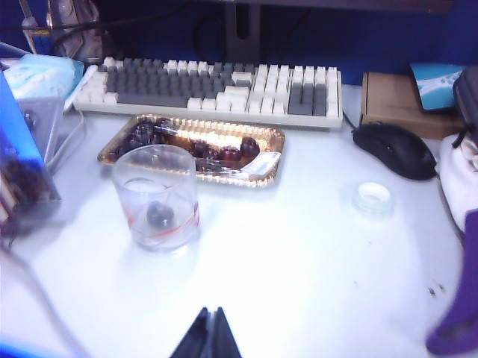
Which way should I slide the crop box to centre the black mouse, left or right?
right
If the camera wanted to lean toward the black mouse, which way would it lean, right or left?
right
